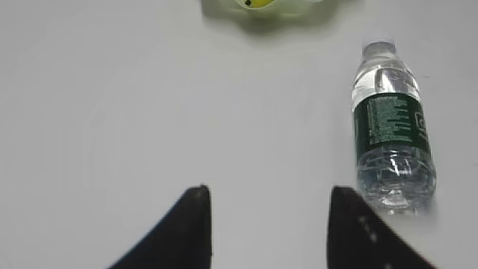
[request] Estimate the straight-line distance from the gripper tips to the bottle.
[reply] 10.4 inches.
